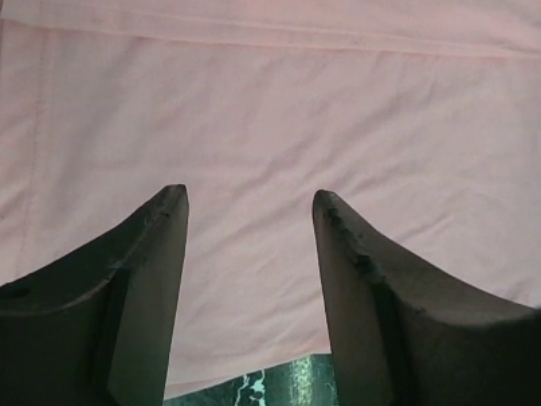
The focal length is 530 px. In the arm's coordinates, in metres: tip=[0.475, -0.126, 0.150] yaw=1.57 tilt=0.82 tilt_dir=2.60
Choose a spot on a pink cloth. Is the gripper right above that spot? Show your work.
Pink cloth: at (253, 11)
Spot straight below the gripper: (124, 125)
Gap right in the picture ≈ 0.071 m
Gap up in the picture ≈ 0.058 m
Picture right, in the arm's axes = (cos(yaw), sin(yaw)) = (cos(1.57), sin(1.57)) = (0.001, 1.000)
Picture up, in the arm's axes = (-sin(yaw), cos(yaw)) = (-1.000, 0.001)
Move = gap right × picture right + gap up × picture up = 0.071 × (0.001, 1.000) + 0.058 × (-1.000, 0.001) = (-0.058, 0.071) m
Goal = tip + move = (0.475, -0.126) + (-0.058, 0.071) = (0.417, -0.055) m
Length of the move = √((-0.058)² + 0.071²) = 0.092 m
Lined up (within 0.02 m)? 0.092 ≥ 0.02, so no
